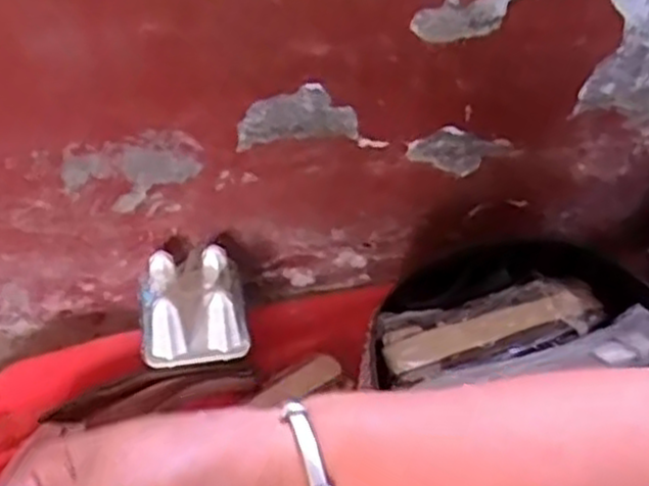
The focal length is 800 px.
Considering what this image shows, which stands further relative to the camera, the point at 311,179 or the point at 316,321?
the point at 316,321

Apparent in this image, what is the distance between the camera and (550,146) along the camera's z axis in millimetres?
997

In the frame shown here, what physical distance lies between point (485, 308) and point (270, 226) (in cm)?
28.7

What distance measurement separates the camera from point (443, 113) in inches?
36.72

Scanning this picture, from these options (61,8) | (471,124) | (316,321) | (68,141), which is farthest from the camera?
(316,321)

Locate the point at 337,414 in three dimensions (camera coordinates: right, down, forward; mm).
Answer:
(5, 61, 284)

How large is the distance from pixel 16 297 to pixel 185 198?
259 millimetres

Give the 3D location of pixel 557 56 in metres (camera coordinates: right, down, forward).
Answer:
(0.261, -0.209, 0.898)

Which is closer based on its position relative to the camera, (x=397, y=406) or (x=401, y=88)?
(x=397, y=406)

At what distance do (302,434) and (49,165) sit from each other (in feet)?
2.204

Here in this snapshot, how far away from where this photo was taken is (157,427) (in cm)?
27.2

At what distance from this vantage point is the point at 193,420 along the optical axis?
0.906 ft

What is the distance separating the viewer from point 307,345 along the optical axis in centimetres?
101.9

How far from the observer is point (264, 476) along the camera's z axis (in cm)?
27.2

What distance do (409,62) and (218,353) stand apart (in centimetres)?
40.0

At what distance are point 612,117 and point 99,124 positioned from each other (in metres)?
0.610

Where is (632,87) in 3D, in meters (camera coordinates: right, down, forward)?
(0.367, -0.186, 0.958)

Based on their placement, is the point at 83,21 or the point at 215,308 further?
the point at 215,308

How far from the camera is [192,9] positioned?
77.8 cm

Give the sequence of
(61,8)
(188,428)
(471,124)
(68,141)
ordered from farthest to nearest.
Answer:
1. (471,124)
2. (68,141)
3. (61,8)
4. (188,428)

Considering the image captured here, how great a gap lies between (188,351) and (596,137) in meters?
0.567

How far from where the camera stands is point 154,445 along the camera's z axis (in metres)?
0.264

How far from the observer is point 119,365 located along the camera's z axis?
981mm
